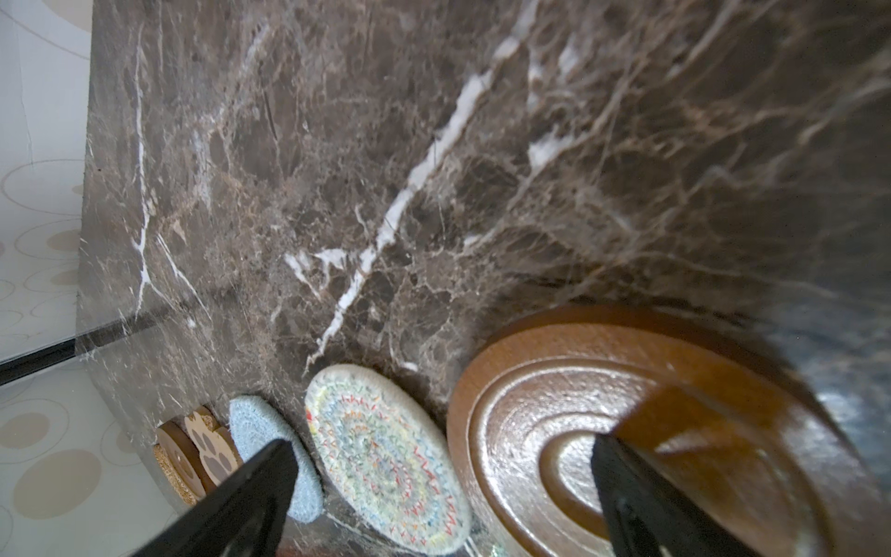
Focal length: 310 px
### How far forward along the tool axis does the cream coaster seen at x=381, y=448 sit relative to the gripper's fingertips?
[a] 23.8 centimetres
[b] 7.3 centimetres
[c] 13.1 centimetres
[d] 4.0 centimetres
[d] 4.0 centimetres

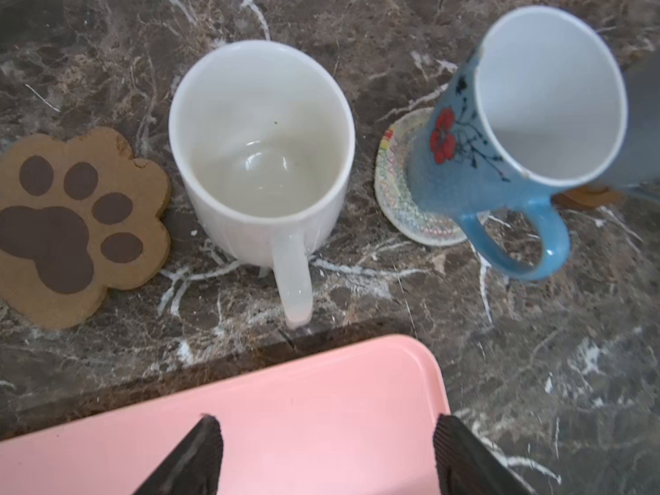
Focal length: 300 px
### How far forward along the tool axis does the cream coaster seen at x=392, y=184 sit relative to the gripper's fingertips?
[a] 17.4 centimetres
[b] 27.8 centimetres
[a] 17.4 centimetres

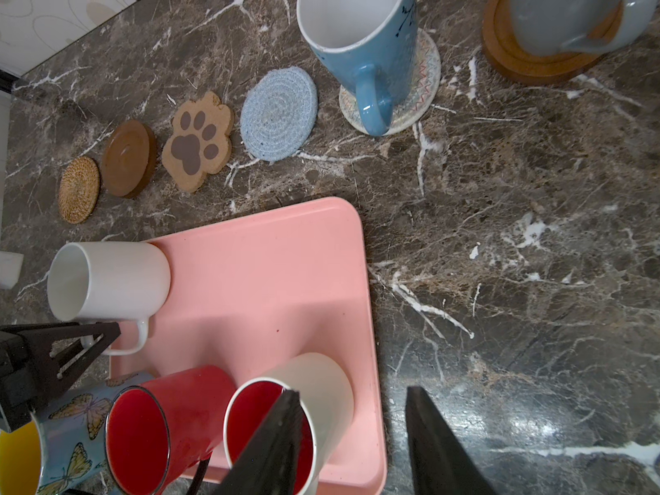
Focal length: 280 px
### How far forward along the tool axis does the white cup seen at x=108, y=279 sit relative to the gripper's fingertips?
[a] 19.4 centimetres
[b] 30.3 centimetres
[a] 19.4 centimetres

